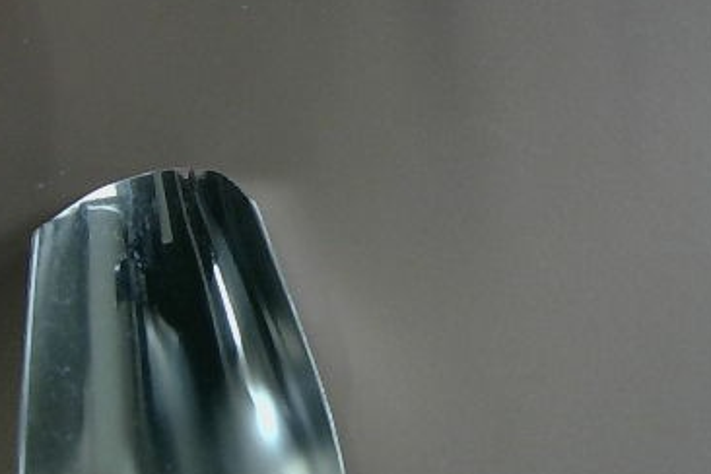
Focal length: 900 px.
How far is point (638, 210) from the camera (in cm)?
30.2
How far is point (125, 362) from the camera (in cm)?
27.6
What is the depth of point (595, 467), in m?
0.309
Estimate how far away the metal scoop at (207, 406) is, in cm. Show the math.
Physical span ≈ 9.2 cm
Edge pixels: (20, 406), (327, 406)
Span in the image = 327 - 20 = 307 px
Depth = focal length · physical span / span in the image = 900 · 9.2 / 307 = 27.0 cm
